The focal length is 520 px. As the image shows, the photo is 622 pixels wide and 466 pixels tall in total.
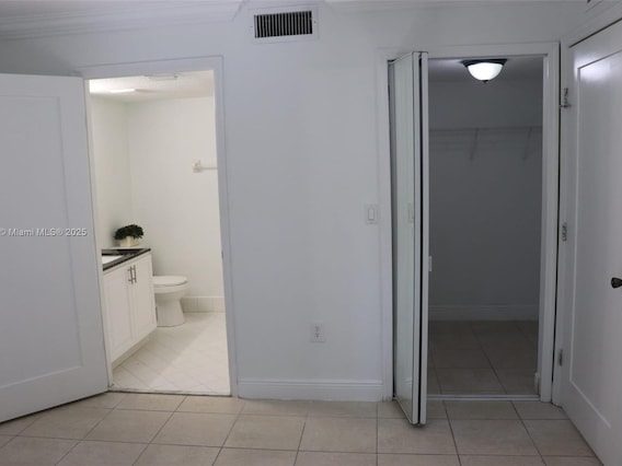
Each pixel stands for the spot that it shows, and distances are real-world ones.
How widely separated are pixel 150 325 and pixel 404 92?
2.82 metres

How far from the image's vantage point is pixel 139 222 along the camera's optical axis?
518 centimetres

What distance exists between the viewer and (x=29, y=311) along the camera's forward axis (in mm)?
3007

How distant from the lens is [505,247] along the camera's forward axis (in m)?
4.67

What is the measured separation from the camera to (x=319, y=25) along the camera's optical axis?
291 cm

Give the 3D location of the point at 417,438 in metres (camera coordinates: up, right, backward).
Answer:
(-1.05, 0.54, -2.70)

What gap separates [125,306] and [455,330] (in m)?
2.66

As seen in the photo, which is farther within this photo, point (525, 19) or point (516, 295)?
point (516, 295)

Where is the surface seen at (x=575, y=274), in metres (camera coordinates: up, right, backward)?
(-0.21, 1.38, -2.78)

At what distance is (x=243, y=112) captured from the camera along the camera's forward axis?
3024 mm

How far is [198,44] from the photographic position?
118 inches

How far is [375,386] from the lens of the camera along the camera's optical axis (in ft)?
10.2

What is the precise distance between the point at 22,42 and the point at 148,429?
7.97 ft

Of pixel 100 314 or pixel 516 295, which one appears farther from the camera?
pixel 516 295

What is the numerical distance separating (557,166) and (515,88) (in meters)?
1.85

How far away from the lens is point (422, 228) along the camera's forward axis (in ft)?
8.43

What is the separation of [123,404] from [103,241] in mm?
1937

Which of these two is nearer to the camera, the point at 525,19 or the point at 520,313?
the point at 525,19

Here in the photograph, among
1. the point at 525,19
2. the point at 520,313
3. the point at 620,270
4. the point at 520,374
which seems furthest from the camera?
the point at 520,313

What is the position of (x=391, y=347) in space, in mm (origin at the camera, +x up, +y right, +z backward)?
(-672, 472, -3092)

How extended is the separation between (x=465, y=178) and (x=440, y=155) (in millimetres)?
298

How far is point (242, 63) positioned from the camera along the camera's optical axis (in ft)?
9.81

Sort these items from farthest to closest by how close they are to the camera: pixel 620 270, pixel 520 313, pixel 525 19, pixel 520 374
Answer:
pixel 520 313, pixel 520 374, pixel 525 19, pixel 620 270
